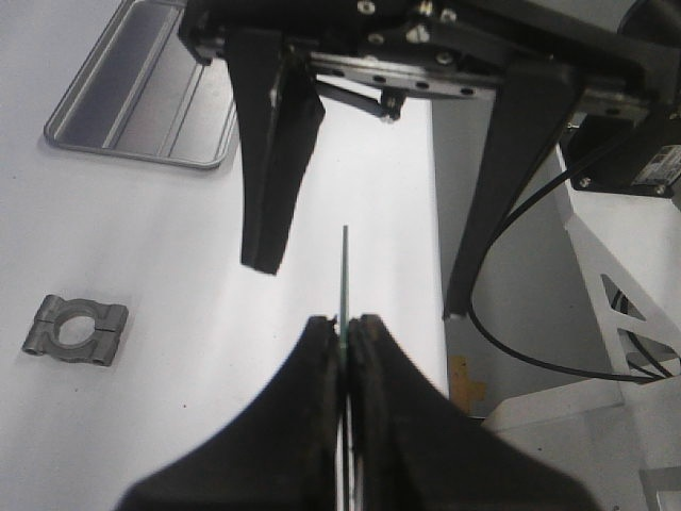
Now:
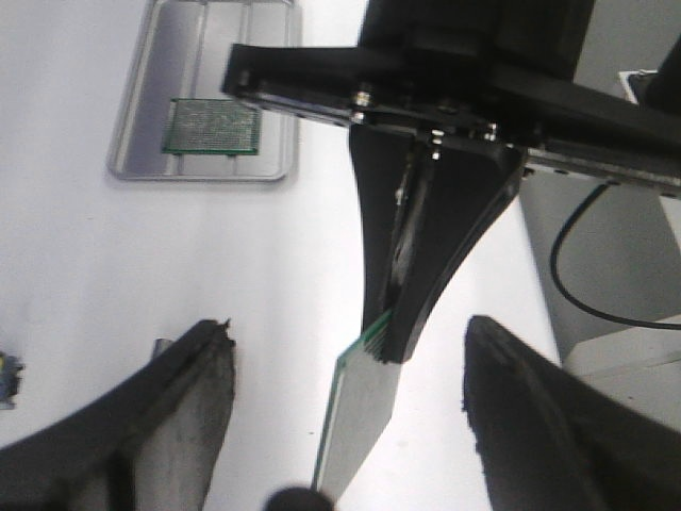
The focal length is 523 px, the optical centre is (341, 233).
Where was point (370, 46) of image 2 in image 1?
moved
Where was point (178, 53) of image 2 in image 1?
[137, 46]
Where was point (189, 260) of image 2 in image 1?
[106, 228]
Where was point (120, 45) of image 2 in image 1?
[83, 30]
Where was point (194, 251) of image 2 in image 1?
[112, 221]
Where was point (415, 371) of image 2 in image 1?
hidden
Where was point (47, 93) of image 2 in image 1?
[0, 60]
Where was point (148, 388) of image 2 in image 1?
on the gripper
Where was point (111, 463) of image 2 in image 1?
on the gripper
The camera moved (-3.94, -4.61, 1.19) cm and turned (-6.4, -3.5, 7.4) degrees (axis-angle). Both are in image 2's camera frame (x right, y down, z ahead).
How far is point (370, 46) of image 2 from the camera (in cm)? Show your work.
In image 1: it moved, so can't triangulate
Depth ~ 15.9 cm
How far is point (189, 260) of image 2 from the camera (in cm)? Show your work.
In image 1: (106, 228)
Lens distortion: small
Without the rotation = (106, 228) rotated by (6.4, 3.5, -7.4) degrees = (140, 198)
Disparity in y = 198 - 260 = -62 px
Pixels from centre = 198 - 233 = -35 px
Depth = (focal length * move down - pixels from centre * move ahead) / disparity = (523 * (-4.61) - (-35) * 1.19) / (-62) = (-2411.03 - (-41.65)) / (-62) = -2369.38 / (-62) = 38.2 cm
